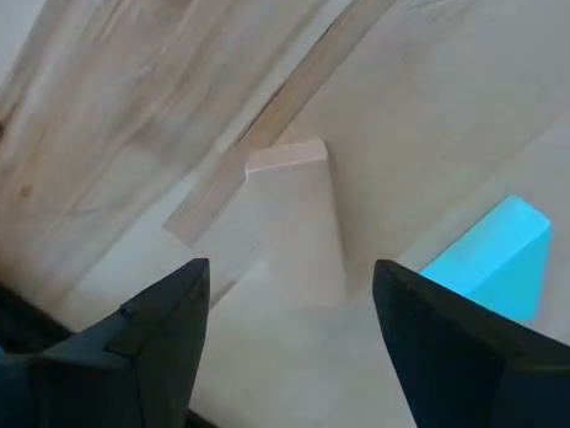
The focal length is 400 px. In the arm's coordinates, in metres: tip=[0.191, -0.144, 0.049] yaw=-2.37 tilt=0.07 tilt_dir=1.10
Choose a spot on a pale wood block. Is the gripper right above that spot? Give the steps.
Pale wood block: pixel (289, 225)
Spot straight below the gripper: (297, 213)
Gap right in the picture ≈ -0.003 m
Gap up in the picture ≈ -0.005 m
Picture right, in the arm's axes = (cos(yaw), sin(yaw)) = (cos(-2.37), sin(-2.37)) = (-0.717, -0.697)
Picture up, in the arm's axes = (-sin(yaw), cos(yaw)) = (0.697, -0.717)
Move = gap right × picture right + gap up × picture up = -0.003 × (-0.717, -0.697) + (-0.005) × (0.697, -0.717) = (-0.001, 0.006) m
Goal = tip + move = (0.191, -0.144) + (-0.001, 0.006) = (0.190, -0.138) m
Length of the move = √((-0.001)² + 0.006²) = 0.006 m
Lined up (within 0.02 m)? 0.006 < 0.02, so yes
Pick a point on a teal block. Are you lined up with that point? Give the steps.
Teal block: pixel (493, 256)
Spot straight below the gripper: (297, 213)
Gap right in the picture ≈ 0.077 m
Gap up in the picture ≈ -0.017 m
Picture right, in the arm's axes = (cos(yaw), sin(yaw)) = (cos(-2.37), sin(-2.37)) = (-0.717, -0.697)
Picture up, in the arm's axes = (-sin(yaw), cos(yaw)) = (0.697, -0.717)
Move = gap right × picture right + gap up × picture up = 0.077 × (-0.717, -0.697) + (-0.017) × (0.697, -0.717) = (-0.067, -0.041) m
Goal = tip + move = (0.191, -0.144) + (-0.067, -0.041) = (0.124, -0.185) m
Length of the move = √((-0.067)² + (-0.041)²) = 0.079 m
Lined up (within 0.02 m)? 0.079 ≥ 0.02, so no
